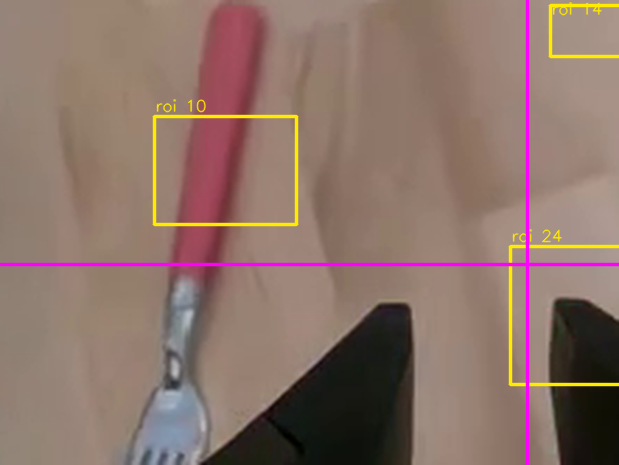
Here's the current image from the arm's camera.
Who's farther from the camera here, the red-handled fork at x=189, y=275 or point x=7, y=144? point x=7, y=144
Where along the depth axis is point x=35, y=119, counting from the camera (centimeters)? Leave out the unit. 35.5
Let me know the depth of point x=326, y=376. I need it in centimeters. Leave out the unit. 8.3
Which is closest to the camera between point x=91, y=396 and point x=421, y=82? point x=421, y=82
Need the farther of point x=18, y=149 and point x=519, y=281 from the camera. point x=18, y=149
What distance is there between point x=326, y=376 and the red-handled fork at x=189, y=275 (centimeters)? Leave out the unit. 22.7
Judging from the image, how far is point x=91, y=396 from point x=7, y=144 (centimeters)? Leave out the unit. 10.4
